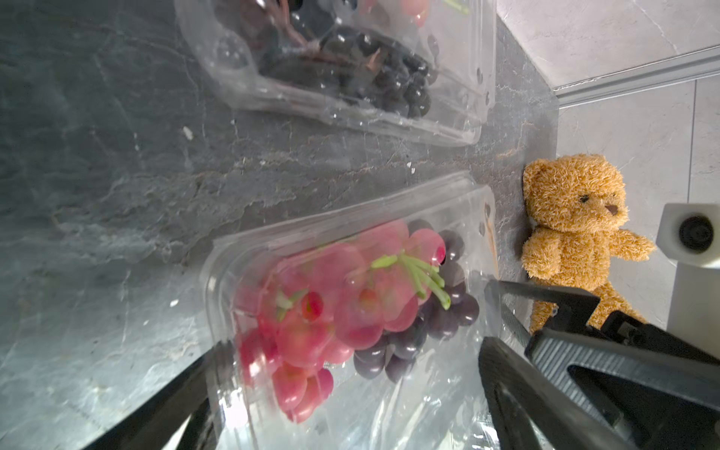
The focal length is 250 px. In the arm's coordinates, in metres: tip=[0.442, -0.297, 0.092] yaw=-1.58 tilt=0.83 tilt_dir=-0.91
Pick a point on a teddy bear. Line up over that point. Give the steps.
Teddy bear: pixel (573, 188)
Where the gripper would land: (279, 306)
Gap right in the image ≈ 0.402 m
Gap up in the image ≈ 0.087 m
Image right, in the arm's axes = (cos(yaw), sin(yaw)) = (cos(-1.58), sin(-1.58)) = (-0.009, -1.000)
Image up, in the arm's axes = (-sin(yaw), cos(yaw)) = (1.000, -0.009)
Move = gap right × image right + gap up × image up = 0.402 × (-0.009, -1.000) + 0.087 × (1.000, -0.009) = (0.083, -0.403) m
New position = tip + move = (0.442, -0.297) + (0.083, -0.403) = (0.525, -0.700) m
Length of the move = √(0.083² + (-0.403)²) = 0.411 m
Lined up already (within 0.02 m)? 0.411 ≥ 0.02, so no
